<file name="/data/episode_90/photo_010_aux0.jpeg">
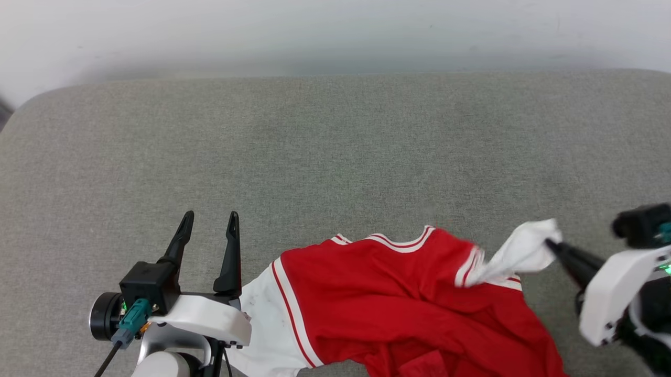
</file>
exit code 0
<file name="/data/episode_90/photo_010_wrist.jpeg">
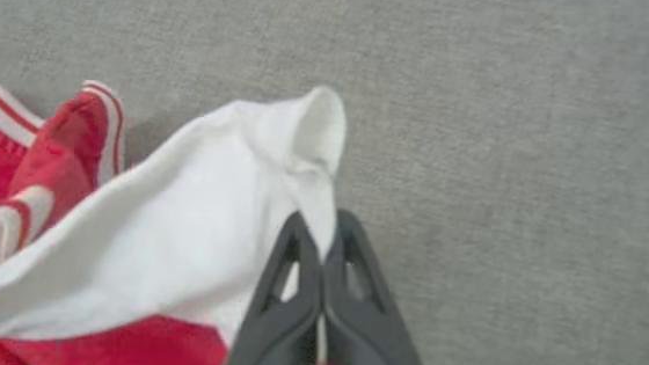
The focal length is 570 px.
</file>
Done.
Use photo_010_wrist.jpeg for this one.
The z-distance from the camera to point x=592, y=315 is 18.3 centimetres.
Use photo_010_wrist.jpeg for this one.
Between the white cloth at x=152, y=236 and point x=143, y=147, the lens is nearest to the white cloth at x=152, y=236.
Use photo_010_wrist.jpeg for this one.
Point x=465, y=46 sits 22.9 centimetres from the camera.
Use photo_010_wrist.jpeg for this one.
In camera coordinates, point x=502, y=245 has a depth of 19.5 centimetres.
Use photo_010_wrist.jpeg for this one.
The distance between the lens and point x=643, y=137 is 20.5 centimetres.
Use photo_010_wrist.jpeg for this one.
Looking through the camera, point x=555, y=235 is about 19.4 centimetres away.
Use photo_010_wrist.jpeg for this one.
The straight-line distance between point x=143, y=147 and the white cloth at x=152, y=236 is 10.9 centimetres.
